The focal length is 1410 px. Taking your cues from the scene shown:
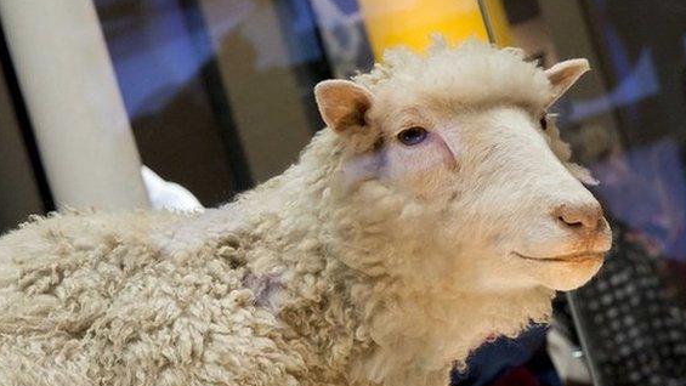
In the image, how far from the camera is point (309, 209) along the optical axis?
158 cm

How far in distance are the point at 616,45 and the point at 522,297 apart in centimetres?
85

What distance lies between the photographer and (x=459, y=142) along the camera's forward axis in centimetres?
153

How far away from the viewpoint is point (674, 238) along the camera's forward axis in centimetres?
231

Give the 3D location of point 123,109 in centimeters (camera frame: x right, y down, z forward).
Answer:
(-31, -12, 200)

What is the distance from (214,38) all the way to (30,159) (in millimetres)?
422

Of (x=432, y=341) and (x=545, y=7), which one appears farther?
(x=545, y=7)

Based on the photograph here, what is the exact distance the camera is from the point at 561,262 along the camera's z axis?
56.3 inches

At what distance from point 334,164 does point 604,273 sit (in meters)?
0.91

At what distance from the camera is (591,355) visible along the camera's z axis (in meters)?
2.29

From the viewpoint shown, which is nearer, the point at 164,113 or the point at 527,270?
the point at 527,270

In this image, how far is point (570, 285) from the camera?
145cm

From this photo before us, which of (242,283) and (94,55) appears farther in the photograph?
(94,55)

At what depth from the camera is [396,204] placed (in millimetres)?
1534

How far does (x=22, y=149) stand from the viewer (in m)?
1.88

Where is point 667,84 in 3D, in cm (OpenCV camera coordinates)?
(52, -17, 228)

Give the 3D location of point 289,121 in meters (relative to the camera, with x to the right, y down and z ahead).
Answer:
(-0.08, -0.11, 2.12)

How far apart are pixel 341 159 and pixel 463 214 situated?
0.16 meters

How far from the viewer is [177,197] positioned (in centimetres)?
197

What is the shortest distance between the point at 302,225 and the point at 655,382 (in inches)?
37.4

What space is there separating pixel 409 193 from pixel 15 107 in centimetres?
62
